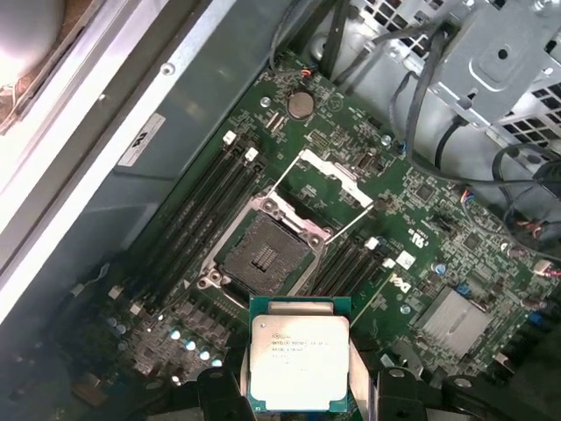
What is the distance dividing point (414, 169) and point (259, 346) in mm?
205

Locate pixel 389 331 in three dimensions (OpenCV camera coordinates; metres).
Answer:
(0.093, 0.100, 0.294)

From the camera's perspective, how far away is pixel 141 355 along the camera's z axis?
0.288 metres

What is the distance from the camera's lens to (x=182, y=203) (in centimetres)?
27.5

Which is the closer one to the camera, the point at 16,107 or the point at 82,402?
the point at 82,402

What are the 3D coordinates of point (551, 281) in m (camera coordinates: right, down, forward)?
(0.235, 0.058, 0.296)

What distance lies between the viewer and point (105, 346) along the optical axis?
287 millimetres

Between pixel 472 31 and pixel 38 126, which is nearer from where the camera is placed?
pixel 472 31

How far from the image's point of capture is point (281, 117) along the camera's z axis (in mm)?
277

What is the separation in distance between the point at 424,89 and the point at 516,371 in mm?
235

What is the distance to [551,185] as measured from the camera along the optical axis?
231 millimetres

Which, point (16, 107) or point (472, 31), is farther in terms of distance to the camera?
point (16, 107)

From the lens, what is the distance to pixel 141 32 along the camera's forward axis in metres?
0.287

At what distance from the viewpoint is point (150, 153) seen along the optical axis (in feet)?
0.617

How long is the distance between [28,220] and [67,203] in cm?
1.6

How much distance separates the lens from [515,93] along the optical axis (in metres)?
0.200

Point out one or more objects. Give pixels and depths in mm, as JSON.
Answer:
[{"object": "cpu", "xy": [298, 363], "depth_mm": 146}]

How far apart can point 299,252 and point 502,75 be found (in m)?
0.179
